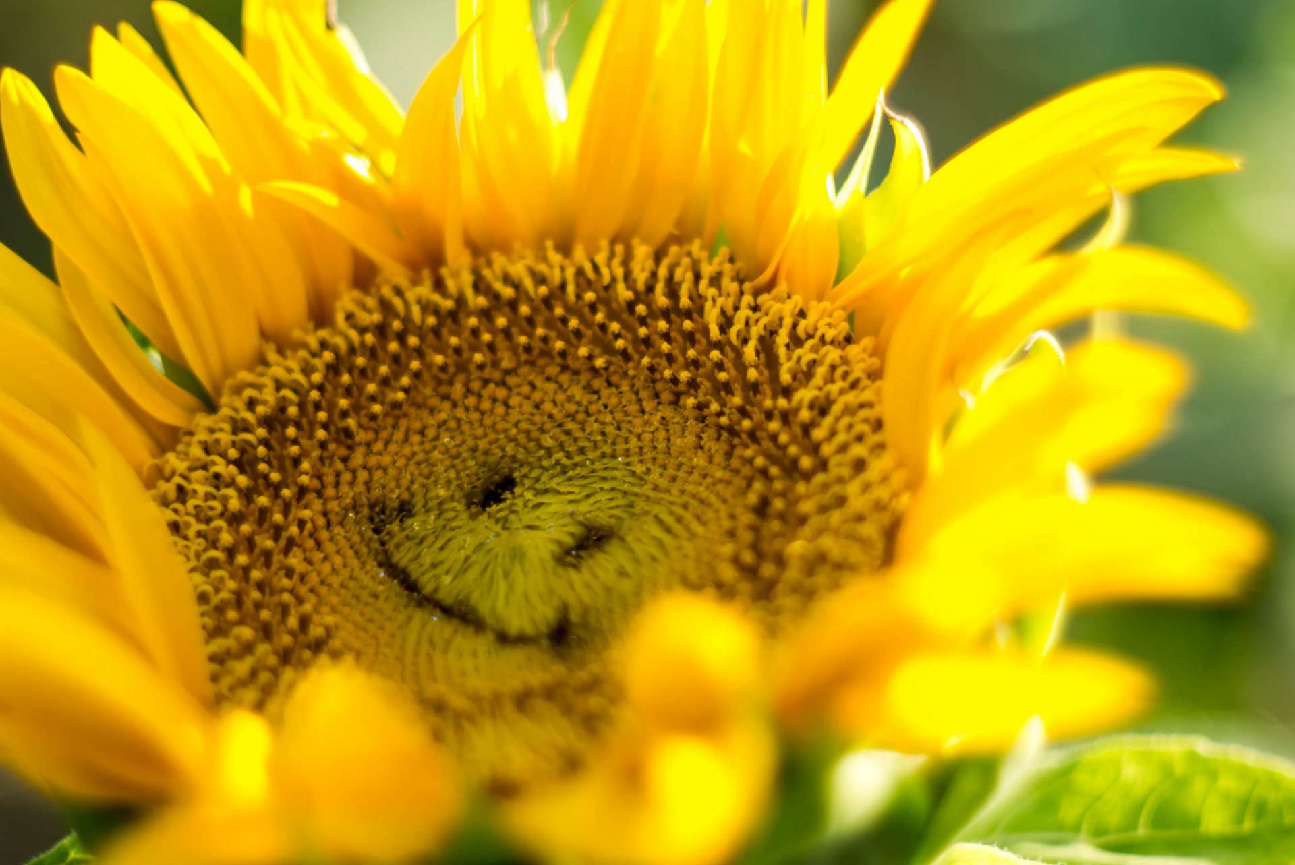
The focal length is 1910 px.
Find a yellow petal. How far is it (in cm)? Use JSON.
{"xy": [1035, 178], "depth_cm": 23.8}
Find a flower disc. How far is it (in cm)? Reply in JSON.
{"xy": [526, 485], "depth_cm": 29.3}
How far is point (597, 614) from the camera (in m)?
0.267
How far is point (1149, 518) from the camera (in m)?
0.202
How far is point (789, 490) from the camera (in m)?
0.271
